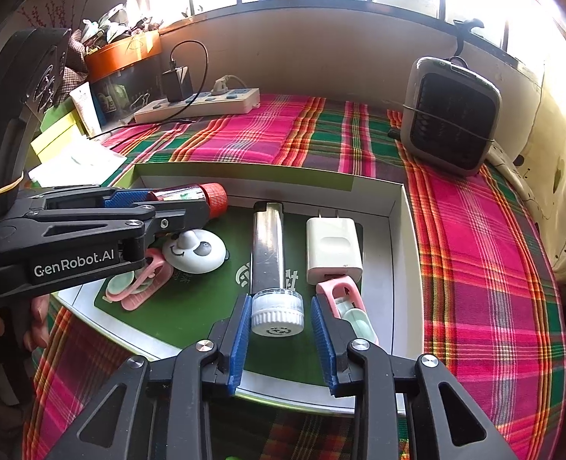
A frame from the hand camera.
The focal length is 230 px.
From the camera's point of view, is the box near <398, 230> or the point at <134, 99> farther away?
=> the point at <134, 99>
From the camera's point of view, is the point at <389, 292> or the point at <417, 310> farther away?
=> the point at <389, 292>
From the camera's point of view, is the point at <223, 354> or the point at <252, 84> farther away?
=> the point at <252, 84>
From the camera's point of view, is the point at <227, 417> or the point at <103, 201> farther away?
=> the point at <103, 201>
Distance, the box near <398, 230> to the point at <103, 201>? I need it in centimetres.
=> 20.1 cm
